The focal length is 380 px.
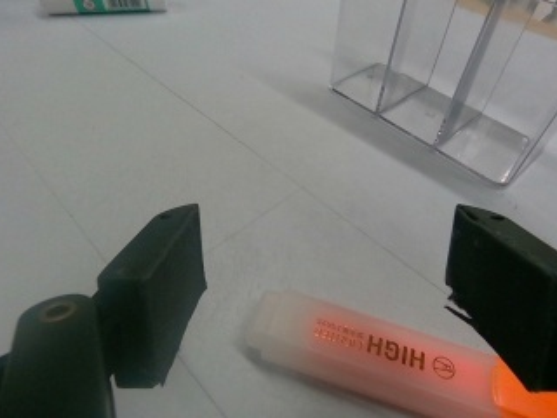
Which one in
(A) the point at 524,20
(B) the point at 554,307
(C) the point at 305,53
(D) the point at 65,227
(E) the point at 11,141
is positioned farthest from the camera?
(C) the point at 305,53

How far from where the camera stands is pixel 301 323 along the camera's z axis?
130 millimetres

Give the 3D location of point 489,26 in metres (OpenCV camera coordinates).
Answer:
(0.091, -0.078, 0.158)

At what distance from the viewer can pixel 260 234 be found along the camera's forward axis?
0.17m

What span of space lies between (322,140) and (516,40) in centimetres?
10.2

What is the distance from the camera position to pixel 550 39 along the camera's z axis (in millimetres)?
143

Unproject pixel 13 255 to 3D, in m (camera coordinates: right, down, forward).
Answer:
(-0.110, 0.019, 0.160)

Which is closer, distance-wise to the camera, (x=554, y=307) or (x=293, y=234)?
(x=554, y=307)

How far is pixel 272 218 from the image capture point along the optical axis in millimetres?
177

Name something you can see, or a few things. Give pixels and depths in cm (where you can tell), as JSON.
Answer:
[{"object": "orange highlighter", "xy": [385, 354], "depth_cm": 12.2}, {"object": "clear divided pen holder", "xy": [481, 79]}]

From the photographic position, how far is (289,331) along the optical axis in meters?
0.13

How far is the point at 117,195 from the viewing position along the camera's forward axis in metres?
0.18

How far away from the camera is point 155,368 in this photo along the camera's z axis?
70mm

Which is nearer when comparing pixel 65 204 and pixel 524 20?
pixel 524 20

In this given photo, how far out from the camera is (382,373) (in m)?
0.12

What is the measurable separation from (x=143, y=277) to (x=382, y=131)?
18.8 cm

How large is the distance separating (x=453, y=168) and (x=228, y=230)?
0.13 metres

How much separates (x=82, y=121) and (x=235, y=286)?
145 millimetres
